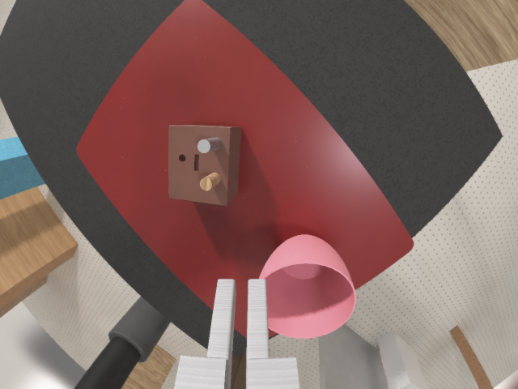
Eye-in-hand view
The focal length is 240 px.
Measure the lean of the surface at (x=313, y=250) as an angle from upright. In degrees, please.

3

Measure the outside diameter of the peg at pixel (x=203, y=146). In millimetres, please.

10

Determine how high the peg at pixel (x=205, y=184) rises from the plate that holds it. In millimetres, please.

22

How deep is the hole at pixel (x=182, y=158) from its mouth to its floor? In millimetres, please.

8

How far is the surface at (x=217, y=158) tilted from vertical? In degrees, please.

90

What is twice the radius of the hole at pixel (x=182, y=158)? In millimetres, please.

7

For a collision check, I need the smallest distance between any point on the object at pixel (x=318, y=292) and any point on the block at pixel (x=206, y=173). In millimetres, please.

60

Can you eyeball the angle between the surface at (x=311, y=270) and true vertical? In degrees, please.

90

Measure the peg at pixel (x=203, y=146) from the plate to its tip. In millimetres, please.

29

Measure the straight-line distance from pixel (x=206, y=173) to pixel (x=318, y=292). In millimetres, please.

170

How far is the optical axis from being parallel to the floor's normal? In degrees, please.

18

